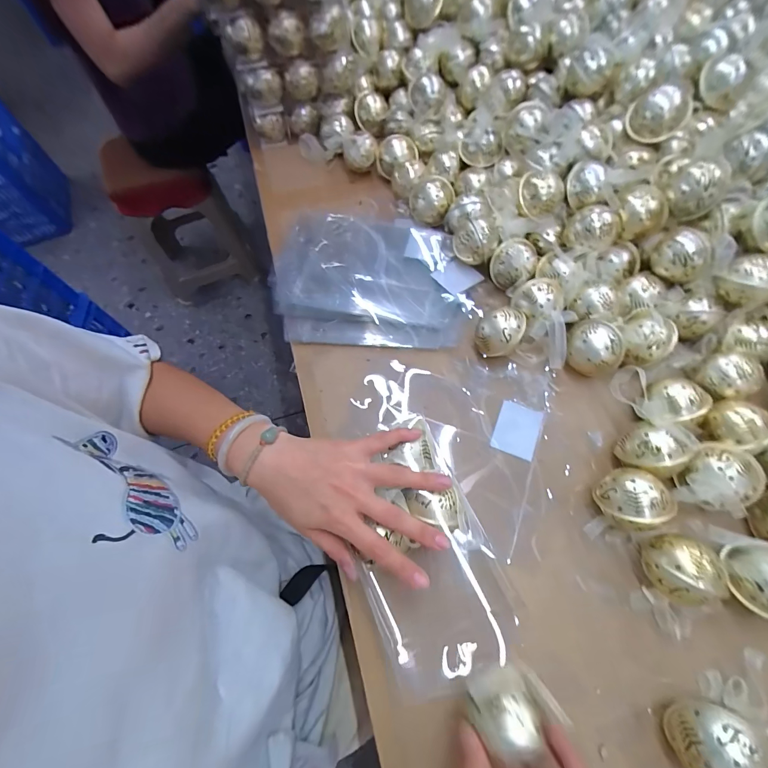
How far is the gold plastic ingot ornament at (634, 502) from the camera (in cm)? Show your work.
Edges: (593, 499), (675, 500)
Real span ≈ 7.6 cm
Span in pixels = √((675 - 593)² + (500 - 499)²) = 82 px
Focal length ≈ 360 px
Distance = focal length · real span / span in pixels = 360 · 7.6 / 82 = 33.4 cm
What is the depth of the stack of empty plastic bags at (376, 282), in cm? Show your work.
Edges: (273, 270), (481, 279)
Real span ≈ 28.2 cm
Span in pixels = √((481 - 273)² + (279 - 270)²) = 208 px
Distance = focal length · real span / span in pixels = 360 · 28.2 / 208 = 48.8 cm
